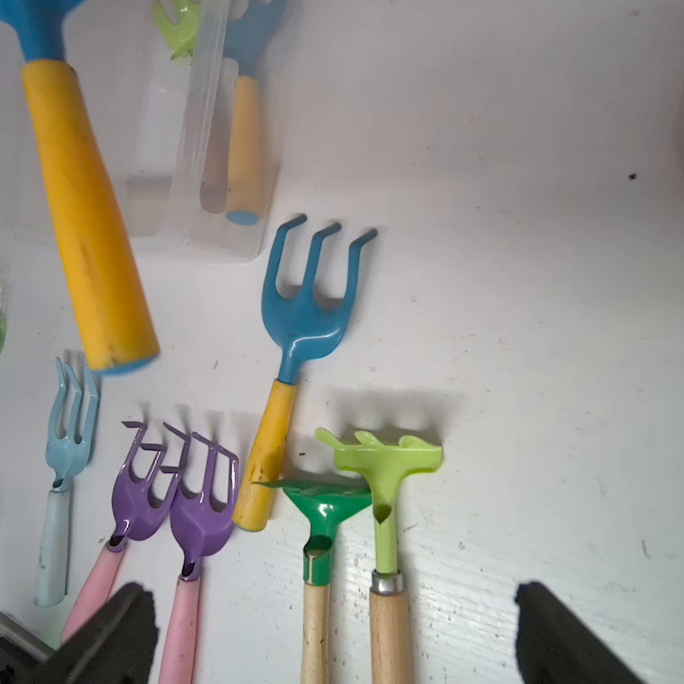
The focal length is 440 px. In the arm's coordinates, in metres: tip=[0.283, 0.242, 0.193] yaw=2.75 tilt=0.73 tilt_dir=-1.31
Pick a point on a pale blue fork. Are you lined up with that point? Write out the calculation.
Pale blue fork: pixel (66, 448)
Where the gripper would land if lowered vertically: (477, 476)
Offset right in the image ≈ -0.384 m
Offset up in the image ≈ -0.006 m (measured parallel to the ground, though from here the point appears above the landing spot)
Image right, in the arm's axes = (cos(yaw), sin(yaw)) = (cos(2.75), sin(2.75)) = (-0.924, 0.382)
Image up, in the arm's axes = (-sin(yaw), cos(yaw)) = (-0.382, -0.924)
Move = offset right * image right + offset up * image up = -0.384 * (-0.924, 0.382) + (-0.006) * (-0.382, -0.924) = (0.357, -0.141) m
Goal = tip + move = (0.283, 0.242) + (0.357, -0.141) = (0.640, 0.101) m
Length of the move = sqrt(0.357^2 + (-0.141)^2) = 0.384 m
Lined up (within 0.02 m)? 0.384 >= 0.02, so no
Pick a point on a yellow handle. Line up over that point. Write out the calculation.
Yellow handle: pixel (110, 303)
Where the gripper would land if lowered vertically: (477, 476)
Offset right in the image ≈ -0.077 m
Offset up in the image ≈ 0.069 m
Image right, in the arm's axes = (cos(yaw), sin(yaw)) = (cos(2.75), sin(2.75)) = (-0.924, 0.382)
Image up, in the arm's axes = (-sin(yaw), cos(yaw)) = (-0.382, -0.924)
Move = offset right * image right + offset up * image up = -0.077 * (-0.924, 0.382) + 0.069 * (-0.382, -0.924) = (0.045, -0.093) m
Goal = tip + move = (0.283, 0.242) + (0.045, -0.093) = (0.328, 0.149) m
Length of the move = sqrt(0.045^2 + (-0.093)^2) = 0.103 m
Already lined up (within 0.02 m)? 0.103 >= 0.02, so no
